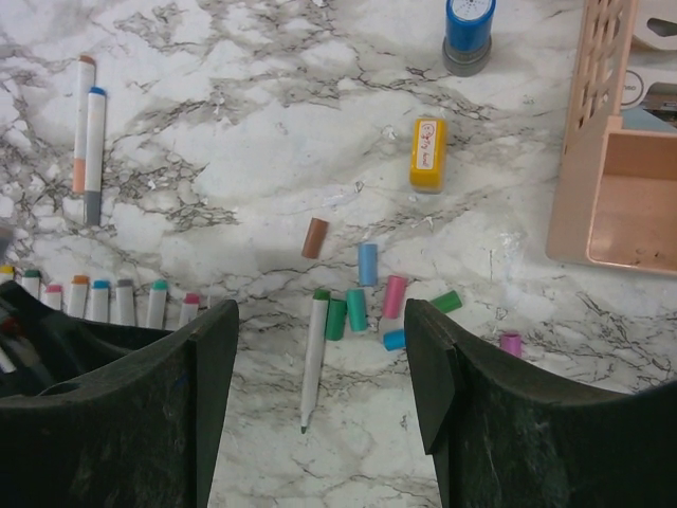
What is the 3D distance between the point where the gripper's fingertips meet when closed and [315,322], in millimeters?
174

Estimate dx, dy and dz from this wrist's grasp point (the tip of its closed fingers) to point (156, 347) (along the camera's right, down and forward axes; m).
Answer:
(-0.038, 0.004, -0.049)

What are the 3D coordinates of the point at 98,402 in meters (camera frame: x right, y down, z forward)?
(-0.036, 0.022, 0.062)

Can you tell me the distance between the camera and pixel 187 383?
9.7cm

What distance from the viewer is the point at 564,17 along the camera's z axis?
27.7 cm

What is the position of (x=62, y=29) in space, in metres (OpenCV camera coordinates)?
(-0.260, -0.212, 0.386)

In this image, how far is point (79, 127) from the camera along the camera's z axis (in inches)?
14.48

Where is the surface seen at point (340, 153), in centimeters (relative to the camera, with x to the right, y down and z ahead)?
(0.0, -7.8, 31.8)

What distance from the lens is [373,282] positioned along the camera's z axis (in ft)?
1.003

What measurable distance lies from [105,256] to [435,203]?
29.3 cm

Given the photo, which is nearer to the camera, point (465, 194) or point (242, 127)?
point (465, 194)

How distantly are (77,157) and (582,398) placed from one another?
0.425 m

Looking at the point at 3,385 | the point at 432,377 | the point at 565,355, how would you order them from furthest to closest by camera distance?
1. the point at 565,355
2. the point at 3,385
3. the point at 432,377

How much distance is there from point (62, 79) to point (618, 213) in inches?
18.77

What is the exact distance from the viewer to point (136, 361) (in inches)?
3.54

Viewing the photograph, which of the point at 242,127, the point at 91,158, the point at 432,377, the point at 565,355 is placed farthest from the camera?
the point at 91,158

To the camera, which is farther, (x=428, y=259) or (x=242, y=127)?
(x=242, y=127)

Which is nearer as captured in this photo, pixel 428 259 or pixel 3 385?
pixel 3 385

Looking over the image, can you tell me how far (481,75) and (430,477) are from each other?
29.1 cm

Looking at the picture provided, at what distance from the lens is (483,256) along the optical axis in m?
0.292

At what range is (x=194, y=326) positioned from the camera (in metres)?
0.114

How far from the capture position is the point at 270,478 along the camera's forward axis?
334 mm

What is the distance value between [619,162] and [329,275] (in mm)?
201

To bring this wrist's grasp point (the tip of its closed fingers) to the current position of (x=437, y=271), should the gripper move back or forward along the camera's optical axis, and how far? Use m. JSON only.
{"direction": "forward", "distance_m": 0.151}

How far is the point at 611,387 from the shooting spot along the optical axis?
10.68 inches

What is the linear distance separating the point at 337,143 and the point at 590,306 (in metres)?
0.211

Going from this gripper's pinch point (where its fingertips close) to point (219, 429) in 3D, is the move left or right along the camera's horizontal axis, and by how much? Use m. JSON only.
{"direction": "left", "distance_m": 0.030}
